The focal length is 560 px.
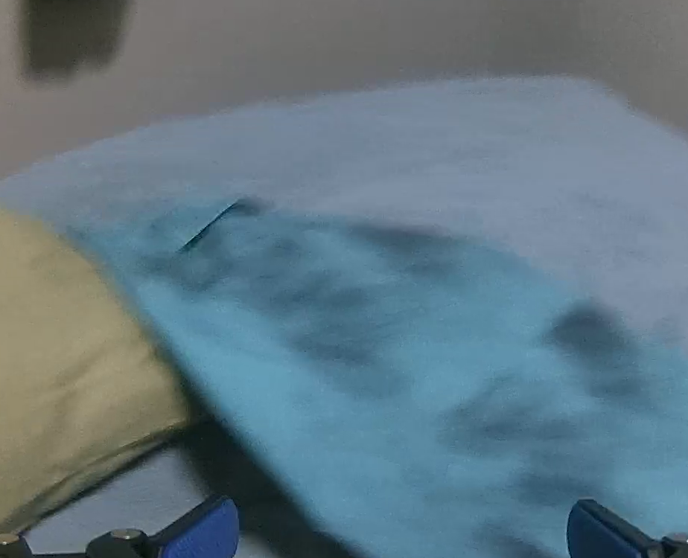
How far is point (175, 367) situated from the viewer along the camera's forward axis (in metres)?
0.246

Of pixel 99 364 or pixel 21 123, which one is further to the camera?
pixel 21 123

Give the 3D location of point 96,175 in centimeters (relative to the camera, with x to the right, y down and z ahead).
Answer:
(-21.9, -9.9, 45.6)

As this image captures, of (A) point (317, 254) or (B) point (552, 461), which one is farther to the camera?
(A) point (317, 254)

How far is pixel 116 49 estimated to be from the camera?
3.550ft

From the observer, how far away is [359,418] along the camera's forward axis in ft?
0.864

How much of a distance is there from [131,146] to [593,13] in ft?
5.485

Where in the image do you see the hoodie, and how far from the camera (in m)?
(462, 360), 0.294 m

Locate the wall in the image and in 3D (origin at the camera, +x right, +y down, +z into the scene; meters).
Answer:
[202,31], at (-0.339, -0.592, 1.193)

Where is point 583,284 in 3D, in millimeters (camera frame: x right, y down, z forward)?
(178, 0, 390)

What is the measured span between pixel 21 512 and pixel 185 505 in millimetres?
76

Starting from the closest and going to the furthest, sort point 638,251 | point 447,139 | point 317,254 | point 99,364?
1. point 99,364
2. point 317,254
3. point 638,251
4. point 447,139

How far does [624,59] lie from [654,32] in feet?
0.486

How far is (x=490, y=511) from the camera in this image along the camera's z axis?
0.744 ft

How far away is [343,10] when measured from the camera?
1.387 metres

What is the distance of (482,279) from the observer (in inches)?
13.51

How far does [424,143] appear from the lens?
556mm

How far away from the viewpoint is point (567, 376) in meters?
0.280

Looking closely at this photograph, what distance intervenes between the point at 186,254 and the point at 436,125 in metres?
0.366
